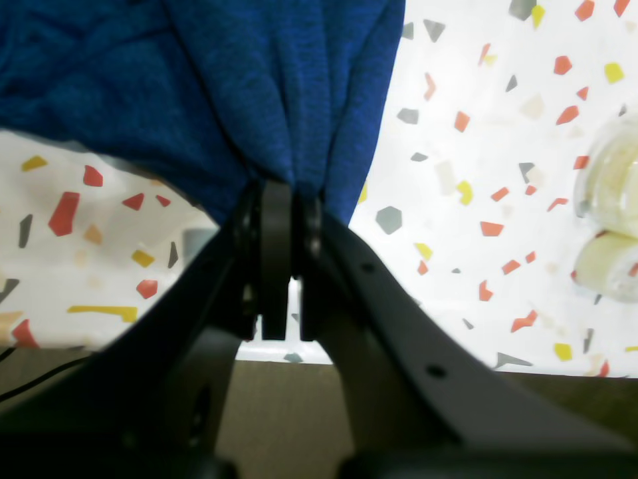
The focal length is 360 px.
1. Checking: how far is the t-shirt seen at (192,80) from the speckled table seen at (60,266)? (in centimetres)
10.2 cm
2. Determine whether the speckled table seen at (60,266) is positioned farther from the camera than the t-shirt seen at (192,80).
yes
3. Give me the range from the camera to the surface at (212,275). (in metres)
0.078 m
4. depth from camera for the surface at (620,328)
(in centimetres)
24.6 cm
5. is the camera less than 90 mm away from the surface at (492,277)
no
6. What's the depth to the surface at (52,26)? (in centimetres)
12.4 cm
